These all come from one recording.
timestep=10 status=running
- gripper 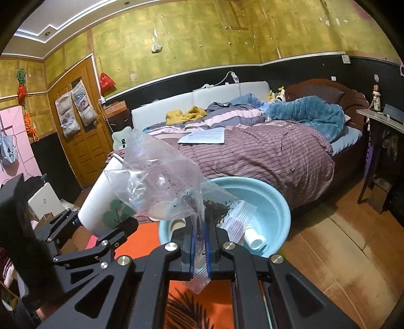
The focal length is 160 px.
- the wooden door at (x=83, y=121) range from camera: 180cm
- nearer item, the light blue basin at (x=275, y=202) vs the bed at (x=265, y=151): the light blue basin
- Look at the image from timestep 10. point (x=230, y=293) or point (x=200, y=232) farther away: point (x=230, y=293)
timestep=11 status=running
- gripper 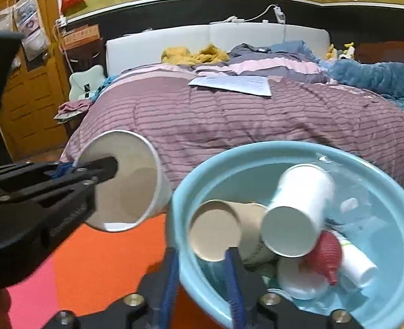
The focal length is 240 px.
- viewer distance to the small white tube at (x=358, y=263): 17cm
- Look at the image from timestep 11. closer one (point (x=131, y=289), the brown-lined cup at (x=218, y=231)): the brown-lined cup at (x=218, y=231)
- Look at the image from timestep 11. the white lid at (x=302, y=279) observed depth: 20cm
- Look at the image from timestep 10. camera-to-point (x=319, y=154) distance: 67cm
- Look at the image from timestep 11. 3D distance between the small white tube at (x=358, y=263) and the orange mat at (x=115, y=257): 29cm
